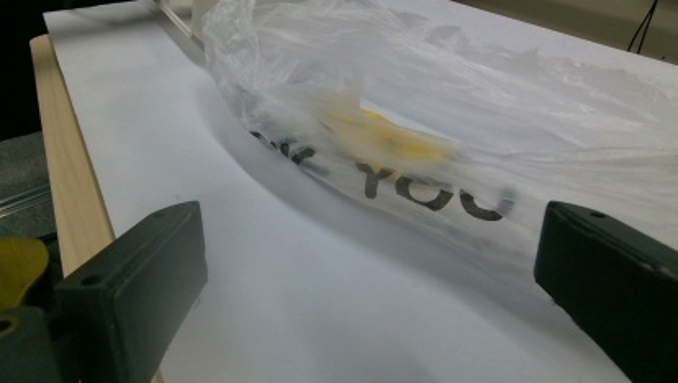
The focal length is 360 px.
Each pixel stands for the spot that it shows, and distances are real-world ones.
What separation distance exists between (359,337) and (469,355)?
4.4cm

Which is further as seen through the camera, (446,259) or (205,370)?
(446,259)

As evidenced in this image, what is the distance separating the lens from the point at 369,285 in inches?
6.51

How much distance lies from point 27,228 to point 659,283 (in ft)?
4.665

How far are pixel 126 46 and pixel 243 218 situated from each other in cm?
31.3

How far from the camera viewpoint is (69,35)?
1.370 ft

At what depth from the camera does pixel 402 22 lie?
11.93 inches

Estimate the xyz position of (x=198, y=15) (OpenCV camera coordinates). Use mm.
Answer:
(-134, -169, 339)

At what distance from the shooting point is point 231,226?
0.193m

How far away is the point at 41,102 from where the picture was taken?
0.329m

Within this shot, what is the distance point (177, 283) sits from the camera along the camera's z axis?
3.13 inches

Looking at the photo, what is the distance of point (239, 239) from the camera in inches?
7.31

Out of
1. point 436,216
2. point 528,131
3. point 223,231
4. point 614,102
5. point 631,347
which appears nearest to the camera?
point 631,347

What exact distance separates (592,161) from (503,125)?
0.059m

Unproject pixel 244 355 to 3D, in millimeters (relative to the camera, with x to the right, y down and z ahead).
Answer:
(-38, 66, 141)

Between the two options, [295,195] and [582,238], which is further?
[295,195]

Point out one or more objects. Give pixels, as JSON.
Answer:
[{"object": "crumpled clear plastic bag", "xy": [482, 94]}]

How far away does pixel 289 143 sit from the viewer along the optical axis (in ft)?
0.678
